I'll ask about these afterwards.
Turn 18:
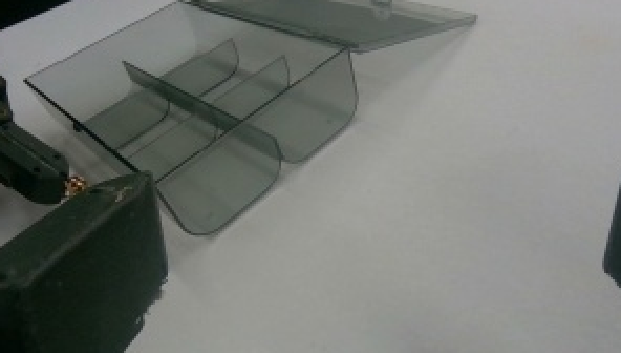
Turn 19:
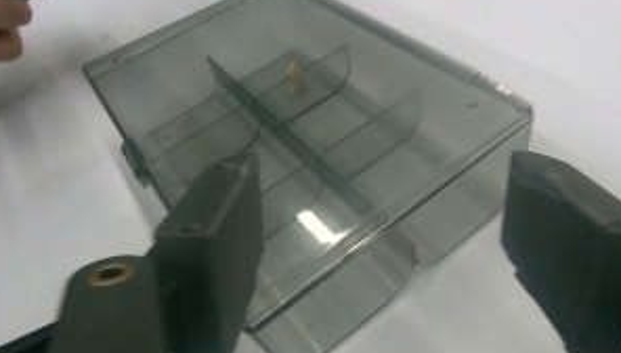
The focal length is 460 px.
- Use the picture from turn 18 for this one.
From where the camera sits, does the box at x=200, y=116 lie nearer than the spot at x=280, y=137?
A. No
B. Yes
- A. No
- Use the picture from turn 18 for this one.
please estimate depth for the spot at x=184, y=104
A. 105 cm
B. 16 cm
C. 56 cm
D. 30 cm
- D. 30 cm
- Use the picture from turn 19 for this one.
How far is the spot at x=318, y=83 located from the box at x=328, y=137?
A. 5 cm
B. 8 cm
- A. 5 cm
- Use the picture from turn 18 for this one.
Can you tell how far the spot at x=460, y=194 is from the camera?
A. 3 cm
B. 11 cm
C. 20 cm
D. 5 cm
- C. 20 cm
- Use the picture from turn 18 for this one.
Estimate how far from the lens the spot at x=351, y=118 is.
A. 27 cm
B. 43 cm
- A. 27 cm
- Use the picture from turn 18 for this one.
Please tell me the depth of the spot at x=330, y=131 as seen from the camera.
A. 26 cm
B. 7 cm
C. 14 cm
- A. 26 cm
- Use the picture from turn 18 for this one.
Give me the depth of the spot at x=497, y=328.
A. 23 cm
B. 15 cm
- B. 15 cm
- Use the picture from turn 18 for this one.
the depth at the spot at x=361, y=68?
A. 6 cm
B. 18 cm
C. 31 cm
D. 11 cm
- C. 31 cm
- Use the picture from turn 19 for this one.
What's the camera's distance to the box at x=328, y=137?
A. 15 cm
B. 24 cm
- B. 24 cm
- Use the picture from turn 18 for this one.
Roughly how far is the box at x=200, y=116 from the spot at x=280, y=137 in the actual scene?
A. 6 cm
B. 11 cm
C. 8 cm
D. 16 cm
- C. 8 cm
